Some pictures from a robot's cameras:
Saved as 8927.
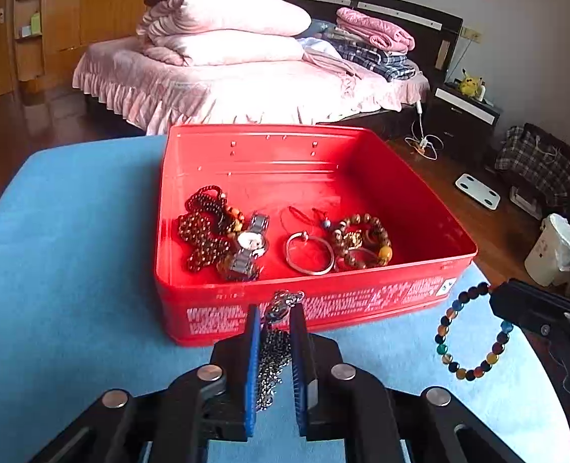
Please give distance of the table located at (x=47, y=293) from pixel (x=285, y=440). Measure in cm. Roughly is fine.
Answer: 22 centimetres
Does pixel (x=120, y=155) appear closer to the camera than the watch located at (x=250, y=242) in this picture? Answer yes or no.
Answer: No
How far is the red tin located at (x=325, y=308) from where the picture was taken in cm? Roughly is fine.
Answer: 20 centimetres
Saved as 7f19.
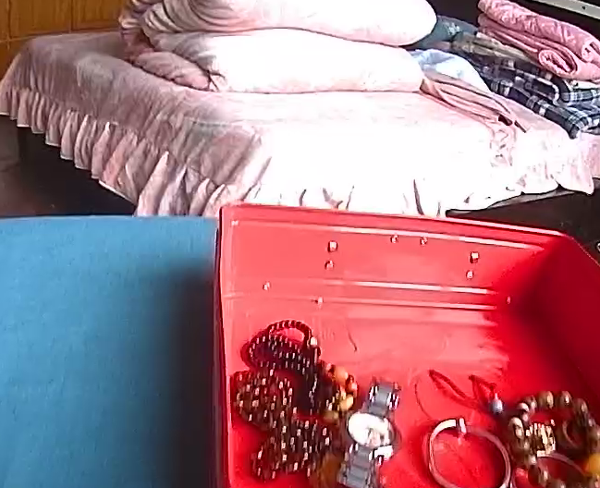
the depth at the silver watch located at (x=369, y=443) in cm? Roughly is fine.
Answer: 25 centimetres
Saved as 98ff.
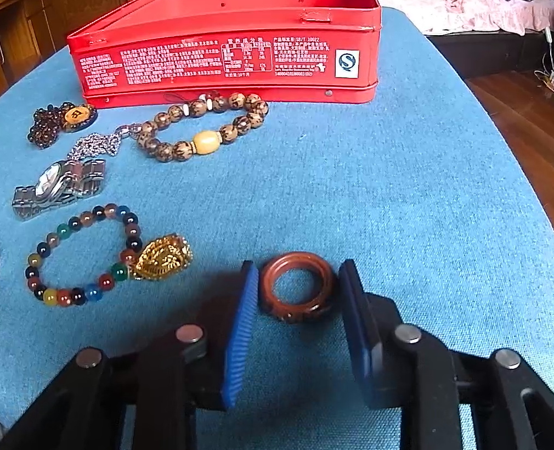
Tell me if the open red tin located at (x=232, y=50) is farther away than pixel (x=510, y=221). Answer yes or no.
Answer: Yes
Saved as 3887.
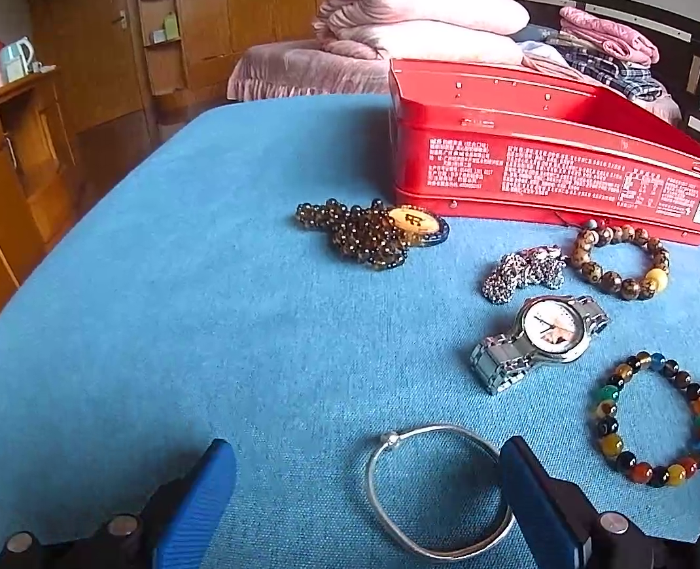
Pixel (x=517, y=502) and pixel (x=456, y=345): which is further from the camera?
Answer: Pixel (x=456, y=345)
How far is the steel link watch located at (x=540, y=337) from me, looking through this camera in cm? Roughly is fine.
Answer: 14 centimetres
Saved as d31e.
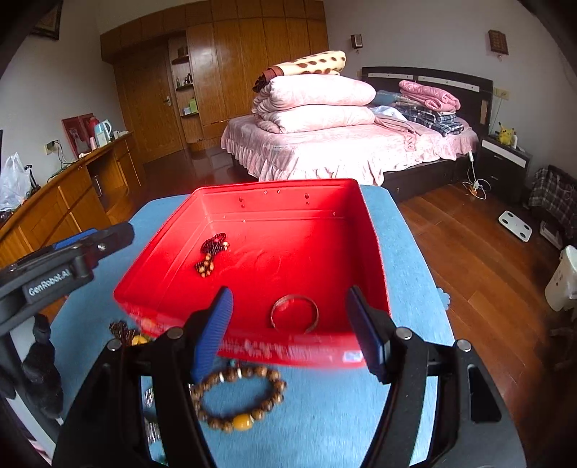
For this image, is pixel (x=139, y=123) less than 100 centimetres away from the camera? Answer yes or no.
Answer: No
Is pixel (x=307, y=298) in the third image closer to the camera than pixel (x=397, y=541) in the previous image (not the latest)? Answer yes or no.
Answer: No
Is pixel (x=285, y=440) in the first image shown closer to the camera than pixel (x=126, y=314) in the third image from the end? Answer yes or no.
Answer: No
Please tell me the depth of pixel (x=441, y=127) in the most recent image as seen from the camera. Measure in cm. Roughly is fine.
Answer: 114 centimetres
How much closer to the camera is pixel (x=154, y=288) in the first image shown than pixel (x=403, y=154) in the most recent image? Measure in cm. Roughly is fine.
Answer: 84 centimetres
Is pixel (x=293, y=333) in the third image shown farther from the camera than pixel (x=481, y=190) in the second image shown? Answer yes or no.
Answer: No
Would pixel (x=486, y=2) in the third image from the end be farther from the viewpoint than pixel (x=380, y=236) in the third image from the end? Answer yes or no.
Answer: Yes
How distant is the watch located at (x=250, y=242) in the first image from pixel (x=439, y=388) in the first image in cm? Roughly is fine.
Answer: 21 centimetres
